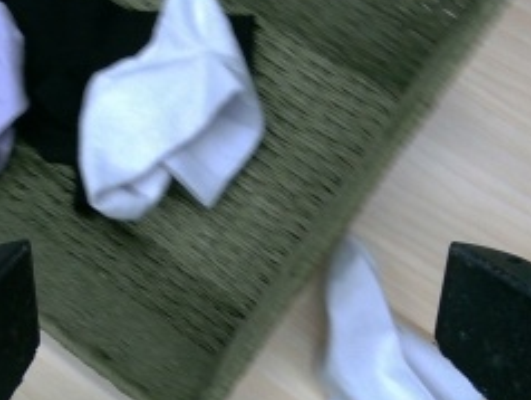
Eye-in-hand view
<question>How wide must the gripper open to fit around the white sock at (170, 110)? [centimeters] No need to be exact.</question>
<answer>I'd estimate 13 cm.</answer>
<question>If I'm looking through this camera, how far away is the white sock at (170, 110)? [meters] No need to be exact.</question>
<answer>The camera is 0.29 m from the white sock at (170, 110).</answer>
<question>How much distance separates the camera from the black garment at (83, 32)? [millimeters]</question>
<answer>It's 317 mm away.</answer>
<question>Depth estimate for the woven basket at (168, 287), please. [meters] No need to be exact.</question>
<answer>0.33 m from the camera.</answer>
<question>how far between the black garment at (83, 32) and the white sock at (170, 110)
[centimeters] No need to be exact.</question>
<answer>They're about 9 cm apart.</answer>
